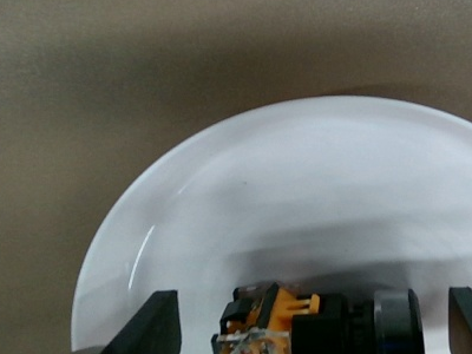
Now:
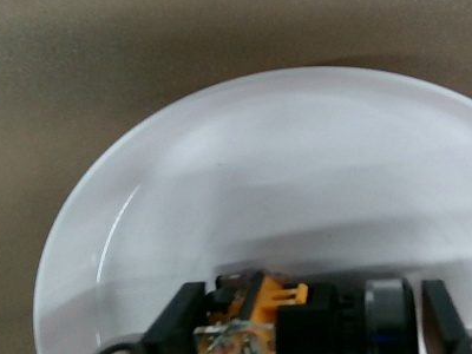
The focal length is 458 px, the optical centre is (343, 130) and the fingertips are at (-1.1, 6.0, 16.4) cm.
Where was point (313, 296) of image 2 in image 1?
[325, 306]
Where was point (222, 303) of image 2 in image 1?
[240, 313]
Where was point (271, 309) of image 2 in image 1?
[287, 318]
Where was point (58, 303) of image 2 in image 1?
[94, 309]
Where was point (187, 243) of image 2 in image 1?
[212, 255]
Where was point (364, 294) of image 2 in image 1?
[373, 304]
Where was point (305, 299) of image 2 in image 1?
[317, 308]
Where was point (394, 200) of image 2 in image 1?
[400, 213]
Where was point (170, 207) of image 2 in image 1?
[198, 221]
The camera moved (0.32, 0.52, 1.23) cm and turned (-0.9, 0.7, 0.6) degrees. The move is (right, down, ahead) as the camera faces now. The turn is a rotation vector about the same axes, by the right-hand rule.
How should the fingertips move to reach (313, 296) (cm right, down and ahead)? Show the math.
In image 1: (325, 306)
Lens distortion: small
Without the rotation = (325, 306) rotated by (0.9, -0.7, -0.6) degrees = (321, 298)
Parallax in x = 321 − 313 = 8 px, too small to triangulate
Depth by eye ≈ 14.8 cm
Right of the camera = (x − centre x) × depth / focal length = (313 − 343) × 14.8 / 458 = -1.0 cm
Down from the camera = (y − centre y) × depth / focal length = (296 − 130) × 14.8 / 458 = 5.4 cm
From the fingertips = (right, down, depth) − fingertips = (-1.0, 5.4, 14.8) − (-1.1, 6.0, 16.4) = (0.1, -0.6, -1.6) cm
Between the fingers? yes
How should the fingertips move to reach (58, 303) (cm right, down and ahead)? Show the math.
In image 1: (94, 309)
Lens distortion: small
Without the rotation = (94, 309) rotated by (0.9, -0.7, -0.6) degrees = (90, 305)
Parallax in x = 90 − 58 = 32 px
Pixels from centre = 90 − 343 = -253 px
Depth = (focal length × move right − pixels from centre × move ahead) / parallax = (458 × 0.32 − (-253) × 1.23) / 32 = (146.56 − (-311.19)) / 32 = 457.75 / 32 = 14.3 cm
Right of the camera = (x − centre x) × depth / focal length = (58 − 343) × 14.3 / 458 = -8.9 cm
Down from the camera = (y − centre y) × depth / focal length = (303 − 130) × 14.3 / 458 = 5.4 cm
From the fingertips = (right, down, depth) − fingertips = (-8.9, 5.4, 14.3) − (-1.1, 6.0, 16.4) = (-7.8, -0.6, -2.1) cm
Between the fingers? no
